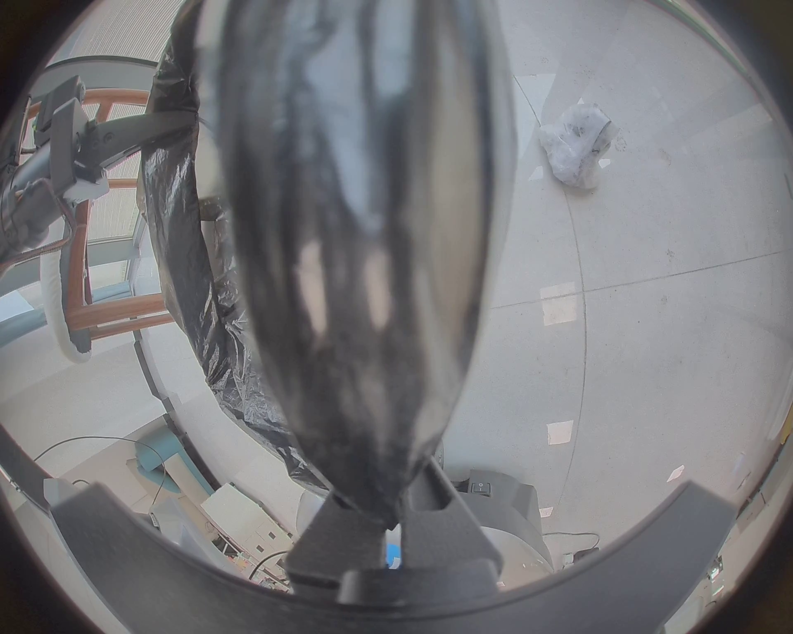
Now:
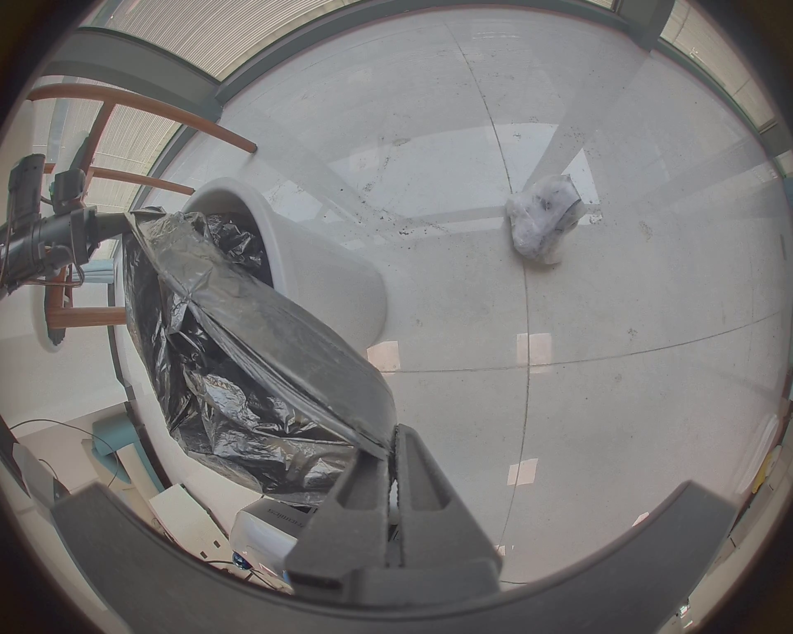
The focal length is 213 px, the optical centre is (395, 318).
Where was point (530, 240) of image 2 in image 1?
[569, 165]
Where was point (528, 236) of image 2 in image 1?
[567, 161]
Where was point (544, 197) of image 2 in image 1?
[575, 123]
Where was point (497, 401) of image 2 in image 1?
[557, 331]
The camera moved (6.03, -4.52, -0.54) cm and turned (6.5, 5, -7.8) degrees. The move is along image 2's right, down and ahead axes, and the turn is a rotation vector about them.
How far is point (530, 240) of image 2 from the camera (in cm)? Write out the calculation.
Same point in image 1: (569, 165)
Lens distortion: too large to triangulate
Depth by eye ≈ 24.1 cm
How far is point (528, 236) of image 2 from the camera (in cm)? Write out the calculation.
Same point in image 1: (567, 161)
Lens distortion: too large to triangulate
Depth by eye ≈ 24.0 cm
